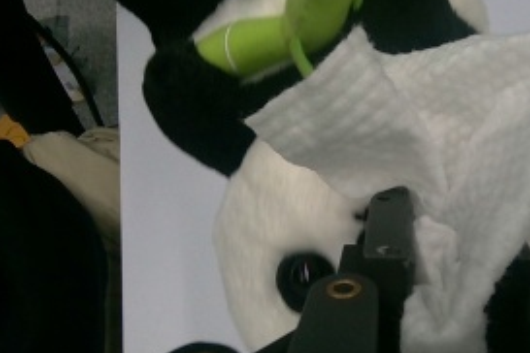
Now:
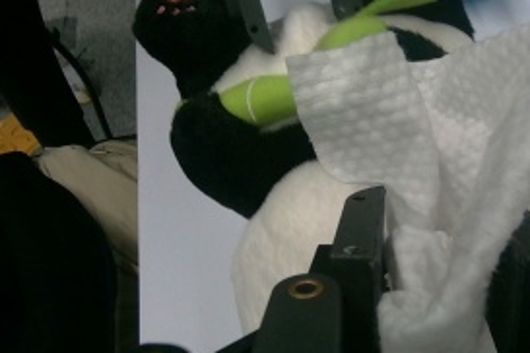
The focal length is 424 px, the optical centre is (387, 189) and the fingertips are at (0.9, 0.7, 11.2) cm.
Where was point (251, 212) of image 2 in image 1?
[232, 168]
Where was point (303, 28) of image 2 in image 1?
out of view
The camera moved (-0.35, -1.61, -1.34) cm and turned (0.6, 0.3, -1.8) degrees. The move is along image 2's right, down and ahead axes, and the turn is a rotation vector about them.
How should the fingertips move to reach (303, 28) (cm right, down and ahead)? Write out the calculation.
Same point in image 1: out of view, so can't triangulate
Estimated depth ~ 18.0 cm
Right of the camera = (x - centre x) * depth / focal length = (303 - 387) * 18.0 / 424 = -3.6 cm
Down from the camera = (y - centre y) * depth / focal length = (28 - 189) * 18.0 / 424 = -6.8 cm
Offset = (right, down, depth) - fingertips = (-3.6, -6.8, 18.0) - (0.9, 0.7, 11.2) = (-4.5, -7.5, 6.8) cm
If I closed now, would that point be between the fingertips? no
